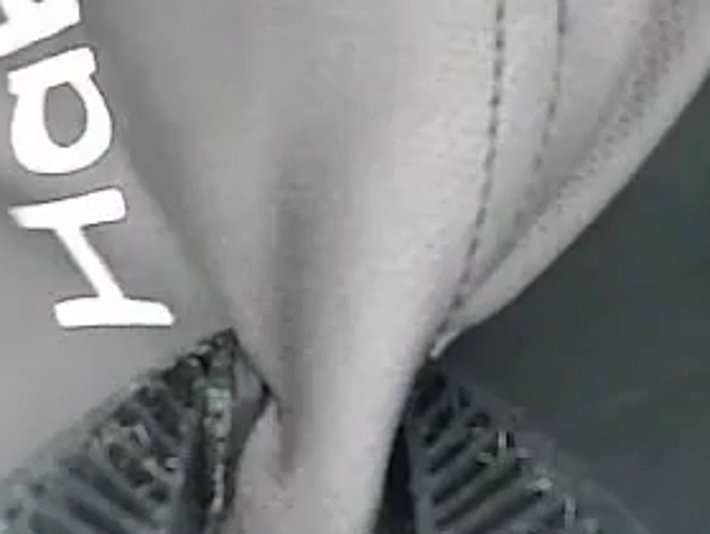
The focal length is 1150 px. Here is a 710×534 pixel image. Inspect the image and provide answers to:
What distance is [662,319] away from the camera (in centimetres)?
21.8

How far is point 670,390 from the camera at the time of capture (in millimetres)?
219

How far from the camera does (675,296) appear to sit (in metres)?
0.218

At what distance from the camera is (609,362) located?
0.219m

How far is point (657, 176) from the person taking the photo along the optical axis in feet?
0.713

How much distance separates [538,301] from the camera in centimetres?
21.8

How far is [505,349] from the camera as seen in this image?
218 mm
